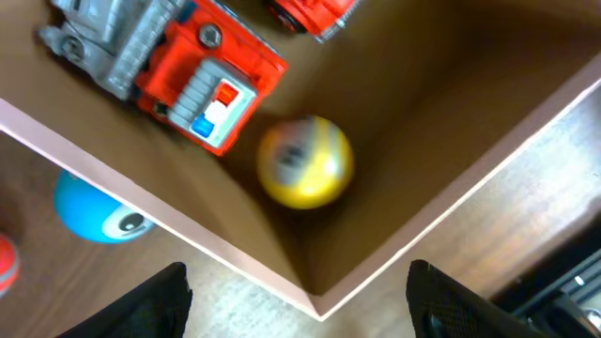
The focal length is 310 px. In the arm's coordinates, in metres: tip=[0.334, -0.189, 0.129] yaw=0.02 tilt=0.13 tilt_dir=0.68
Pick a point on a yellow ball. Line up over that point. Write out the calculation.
Yellow ball: at (305, 154)
Spot straight below the gripper: (284, 172)
Gap right in the picture ≈ 0.012 m
Gap up in the picture ≈ 0.010 m
Picture right, in the arm's axes = (cos(yaw), sin(yaw)) = (cos(0.02), sin(0.02)) = (1.000, 0.020)
Picture up, in the arm's axes = (-sin(yaw), cos(yaw)) = (-0.020, 1.000)
Move = gap right * picture right + gap up * picture up = 0.012 * (1.000, 0.020) + 0.010 * (-0.020, 1.000) = (0.012, 0.010) m
Target = tip + move = (0.334, -0.189) + (0.012, 0.010) = (0.346, -0.179) m
Length of the move = sqrt(0.012^2 + 0.010^2) = 0.016 m
Lined up already (within 0.02 m)? 0.016 < 0.02, so yes
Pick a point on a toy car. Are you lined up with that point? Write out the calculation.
Toy car: at (170, 52)
Spot straight below the gripper: (284, 172)
Gap right in the picture ≈ -0.049 m
Gap up in the picture ≈ 0.065 m
Picture right, in the arm's axes = (cos(yaw), sin(yaw)) = (cos(0.02), sin(0.02)) = (1.000, 0.020)
Picture up, in the arm's axes = (-sin(yaw), cos(yaw)) = (-0.020, 1.000)
Move = gap right * picture right + gap up * picture up = -0.049 * (1.000, 0.020) + 0.065 * (-0.020, 1.000) = (-0.050, 0.064) m
Target = tip + move = (0.334, -0.189) + (-0.050, 0.064) = (0.284, -0.125) m
Length of the move = sqrt((-0.050)^2 + 0.064^2) = 0.081 m
Lined up (within 0.02 m)? 0.081 >= 0.02, so no
